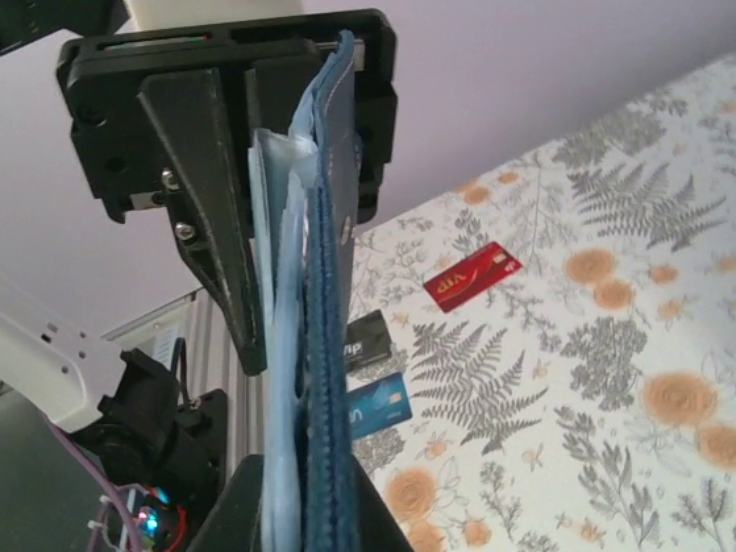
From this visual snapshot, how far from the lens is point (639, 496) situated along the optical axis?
14.62 inches

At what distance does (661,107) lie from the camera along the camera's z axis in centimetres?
63.2

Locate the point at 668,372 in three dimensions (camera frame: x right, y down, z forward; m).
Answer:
(0.208, 0.068, 0.422)

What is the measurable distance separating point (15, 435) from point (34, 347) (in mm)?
443

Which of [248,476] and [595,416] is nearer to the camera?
[248,476]

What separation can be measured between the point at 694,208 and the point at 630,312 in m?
0.122

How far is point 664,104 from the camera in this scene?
63.3 cm

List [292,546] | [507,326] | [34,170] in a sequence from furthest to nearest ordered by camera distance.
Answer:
[34,170] → [507,326] → [292,546]

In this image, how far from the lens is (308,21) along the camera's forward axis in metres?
0.167

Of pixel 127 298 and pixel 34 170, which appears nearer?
pixel 34 170

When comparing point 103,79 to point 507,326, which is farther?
point 507,326

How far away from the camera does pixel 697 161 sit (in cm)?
55.5

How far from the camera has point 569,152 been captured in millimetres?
644

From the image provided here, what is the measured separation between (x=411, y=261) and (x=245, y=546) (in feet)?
1.855

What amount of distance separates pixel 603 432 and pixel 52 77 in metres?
0.616

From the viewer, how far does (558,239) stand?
557 millimetres

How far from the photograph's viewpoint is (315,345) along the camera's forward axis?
0.236 ft

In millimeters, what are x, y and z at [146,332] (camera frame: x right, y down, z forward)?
(-306, 78, 748)

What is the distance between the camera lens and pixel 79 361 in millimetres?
398

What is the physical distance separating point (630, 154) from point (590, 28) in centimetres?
15.5

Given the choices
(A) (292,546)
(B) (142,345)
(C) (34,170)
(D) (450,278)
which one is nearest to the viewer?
(A) (292,546)

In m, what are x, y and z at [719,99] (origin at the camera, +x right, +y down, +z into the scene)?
(0.342, -0.173, 0.601)

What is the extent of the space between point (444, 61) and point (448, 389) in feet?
1.192
